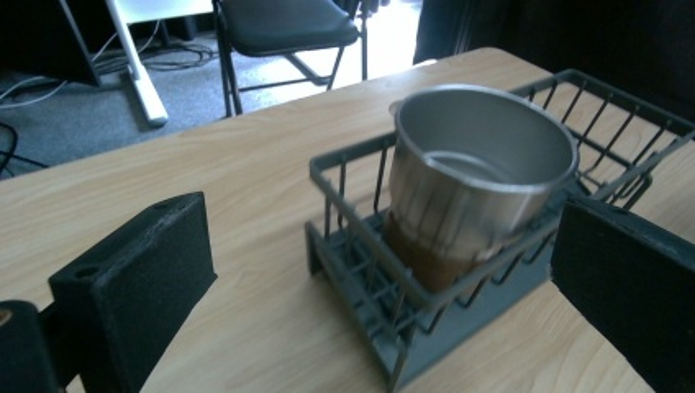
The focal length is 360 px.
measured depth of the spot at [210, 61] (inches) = 69
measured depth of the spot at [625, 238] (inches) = 3
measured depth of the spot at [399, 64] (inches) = 73
